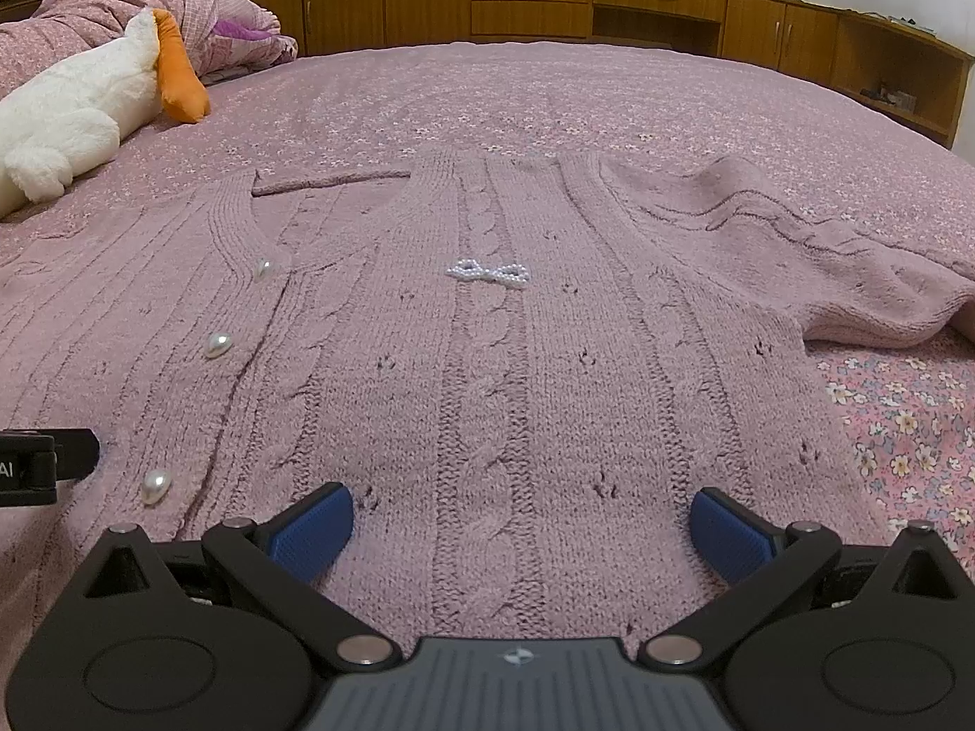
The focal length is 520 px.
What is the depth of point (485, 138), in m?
0.419
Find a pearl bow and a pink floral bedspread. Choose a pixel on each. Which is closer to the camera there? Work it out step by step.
Pearl bow: at (489, 273), depth ≈ 22.3 cm
Pink floral bedspread: at (943, 479), depth ≈ 14.5 cm
Depths: 14.5 < 22.3
Closer to the camera: pink floral bedspread
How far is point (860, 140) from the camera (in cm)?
53.9
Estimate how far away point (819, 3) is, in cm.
207.2
